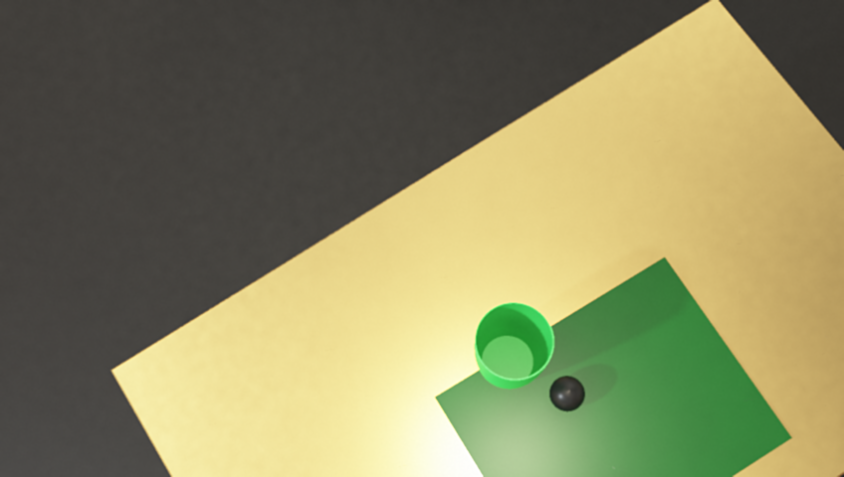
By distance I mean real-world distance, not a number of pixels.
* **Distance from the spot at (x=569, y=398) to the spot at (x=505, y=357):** 0.094 m
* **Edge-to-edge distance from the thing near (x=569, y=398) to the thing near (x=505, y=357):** 0.022 m
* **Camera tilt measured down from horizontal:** 73°
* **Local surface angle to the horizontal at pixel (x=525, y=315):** 88°
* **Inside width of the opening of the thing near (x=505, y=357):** 0.081 m
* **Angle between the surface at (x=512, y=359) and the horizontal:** 0°
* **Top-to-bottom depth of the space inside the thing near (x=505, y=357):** 0.120 m
